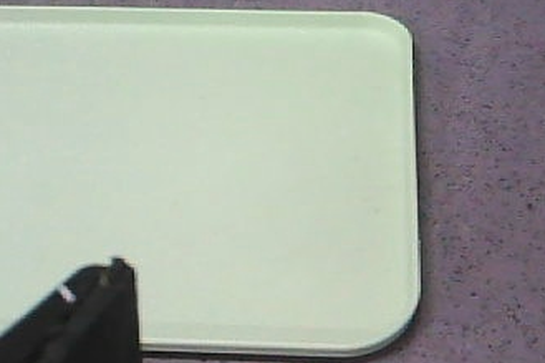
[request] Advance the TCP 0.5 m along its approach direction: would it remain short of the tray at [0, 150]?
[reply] No
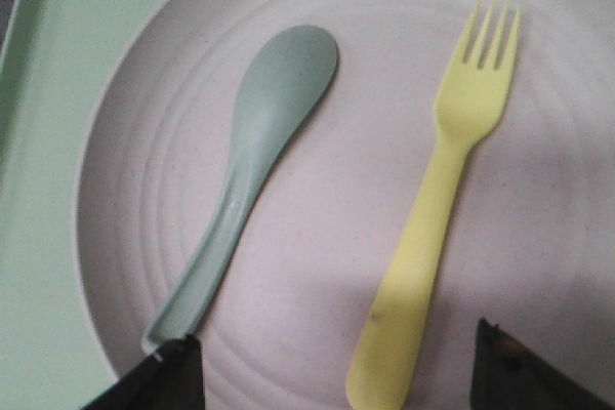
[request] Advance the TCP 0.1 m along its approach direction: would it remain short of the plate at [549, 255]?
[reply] No
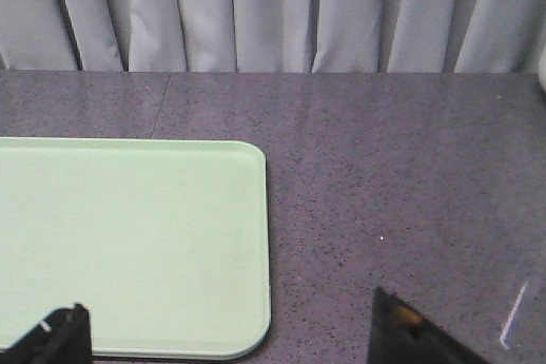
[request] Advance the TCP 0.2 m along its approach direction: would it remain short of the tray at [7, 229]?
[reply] Yes
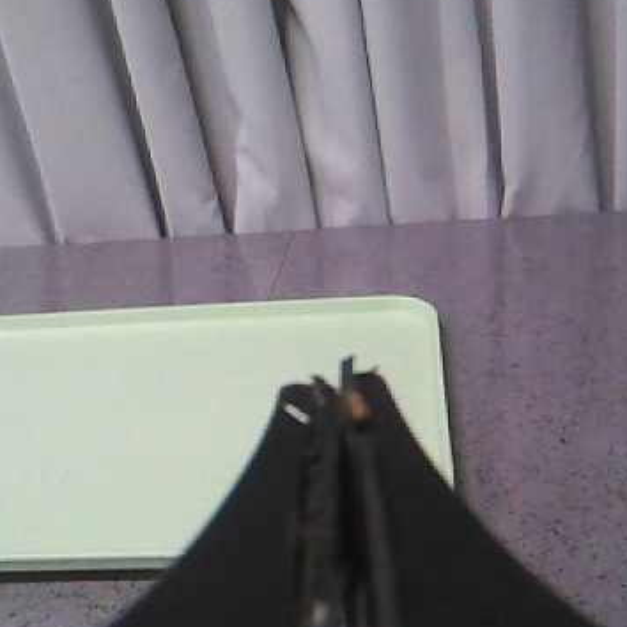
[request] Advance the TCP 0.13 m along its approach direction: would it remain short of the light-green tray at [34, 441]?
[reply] Yes
